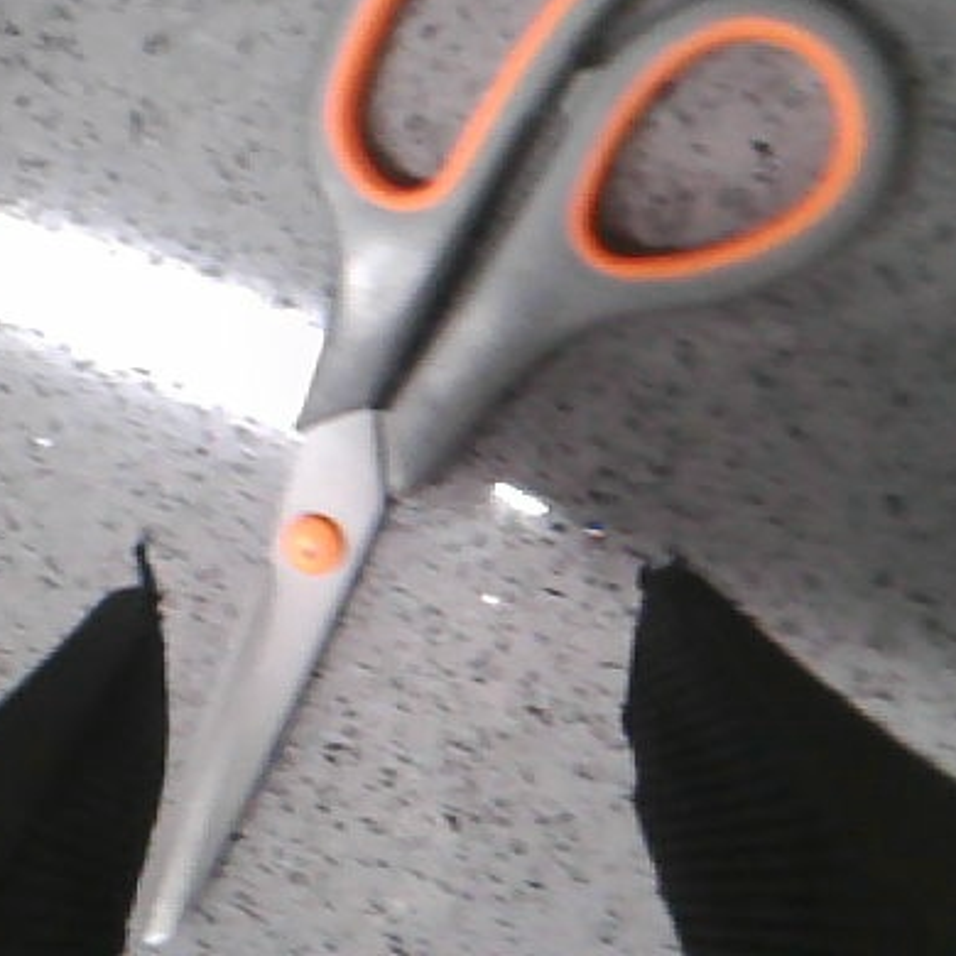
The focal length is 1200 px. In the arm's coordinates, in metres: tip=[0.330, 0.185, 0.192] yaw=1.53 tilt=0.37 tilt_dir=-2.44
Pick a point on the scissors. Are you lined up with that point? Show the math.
Scissors: pixel (449, 307)
Spot straight below the gripper: (526, 497)
Offset right in the image ≈ -0.009 m
Offset up in the image ≈ 0.031 m
Image right, in the arm's axes = (cos(yaw), sin(yaw)) = (cos(1.53), sin(1.53)) = (0.041, 0.999)
Image up, in the arm's axes = (-sin(yaw), cos(yaw)) = (-0.999, 0.041)
Move = offset right × image right + offset up × image up = -0.009 × (0.041, 0.999) + 0.031 × (-0.999, 0.041) = (-0.031, -0.008) m
Target = tip + move = (0.330, 0.185) + (-0.031, -0.008) = (0.299, 0.177) m
Distance to move = √((-0.031)² + (-0.008)²) = 0.032 m
Lined up (within 0.02 m)? 0.032 ≥ 0.02, so no
